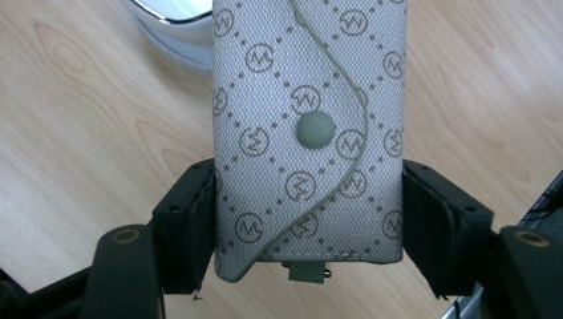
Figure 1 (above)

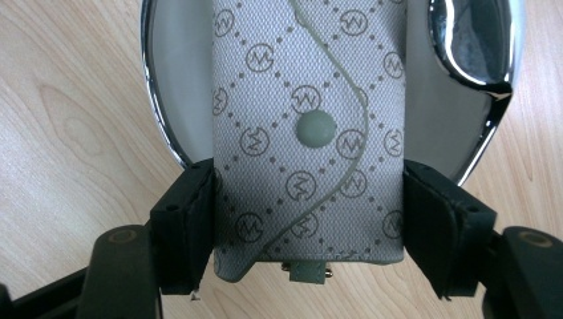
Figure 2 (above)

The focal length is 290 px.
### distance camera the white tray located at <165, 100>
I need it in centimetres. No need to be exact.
around 11 centimetres

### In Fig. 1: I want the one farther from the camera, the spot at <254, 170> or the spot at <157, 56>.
the spot at <157, 56>

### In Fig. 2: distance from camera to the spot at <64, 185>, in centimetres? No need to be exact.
around 17 centimetres

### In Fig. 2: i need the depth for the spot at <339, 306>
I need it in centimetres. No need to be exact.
around 24 centimetres

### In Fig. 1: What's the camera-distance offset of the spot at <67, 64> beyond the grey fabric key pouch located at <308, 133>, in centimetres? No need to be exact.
around 13 centimetres

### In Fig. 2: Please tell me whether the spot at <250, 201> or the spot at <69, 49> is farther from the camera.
the spot at <69, 49>

